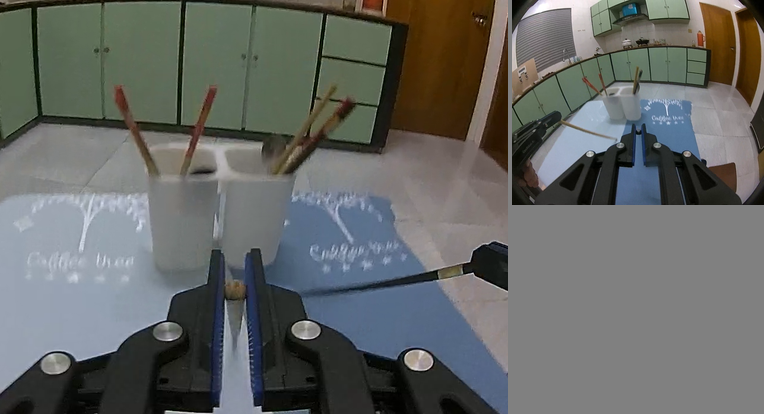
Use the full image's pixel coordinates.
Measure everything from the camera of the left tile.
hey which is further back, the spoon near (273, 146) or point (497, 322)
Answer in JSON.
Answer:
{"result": "point (497, 322)"}
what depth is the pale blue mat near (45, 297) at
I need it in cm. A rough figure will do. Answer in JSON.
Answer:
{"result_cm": 33}
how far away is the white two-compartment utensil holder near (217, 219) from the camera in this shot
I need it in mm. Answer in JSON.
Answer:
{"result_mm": 386}
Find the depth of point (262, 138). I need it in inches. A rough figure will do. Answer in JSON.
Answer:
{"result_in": 81}
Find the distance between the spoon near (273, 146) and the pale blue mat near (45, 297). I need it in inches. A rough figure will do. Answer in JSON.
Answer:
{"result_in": 12}
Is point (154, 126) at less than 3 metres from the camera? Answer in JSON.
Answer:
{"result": true}
